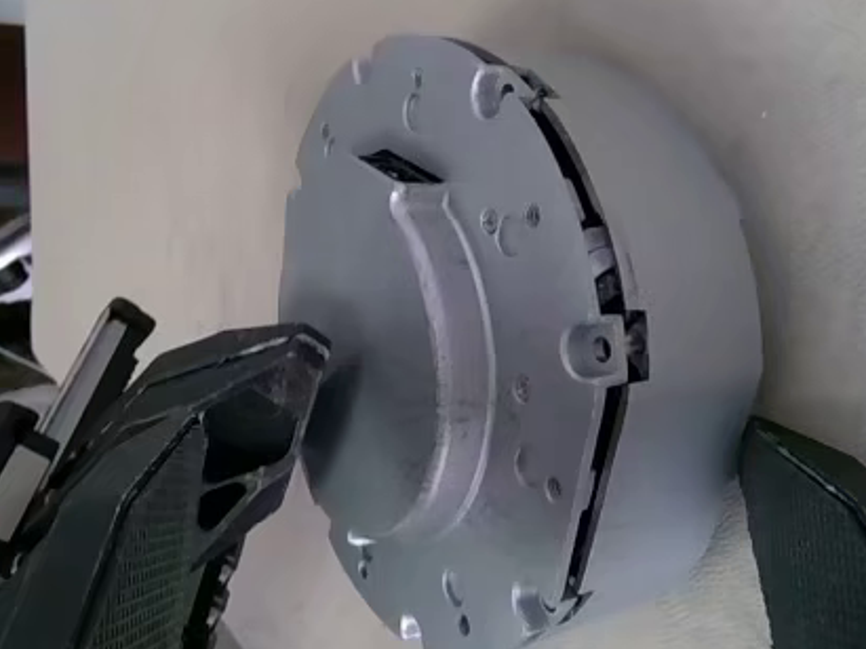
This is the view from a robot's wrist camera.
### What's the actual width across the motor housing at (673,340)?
6.1 cm

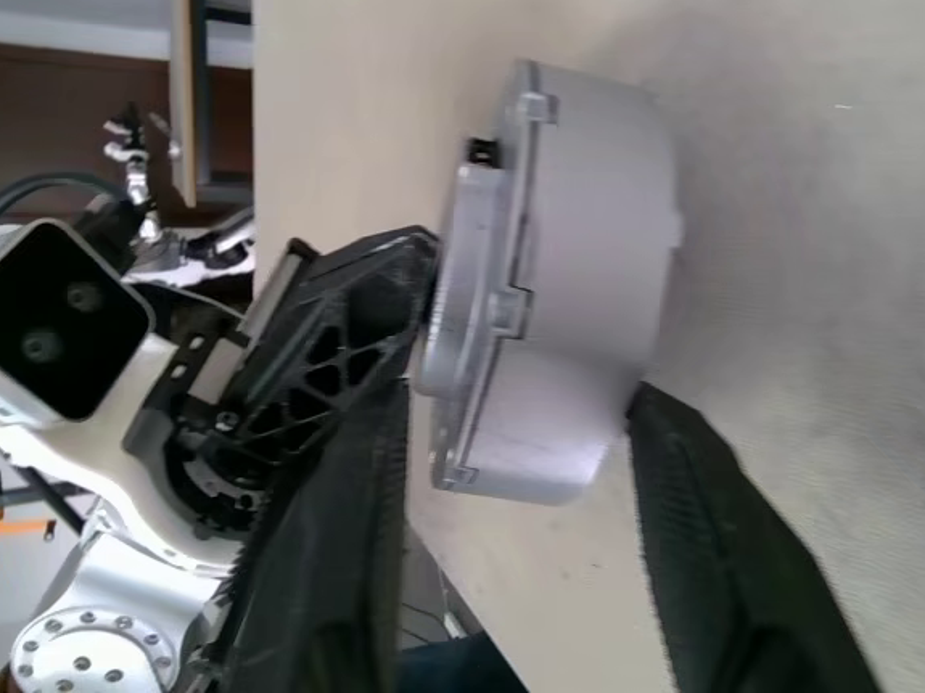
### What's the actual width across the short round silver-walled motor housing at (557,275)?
3.0 cm

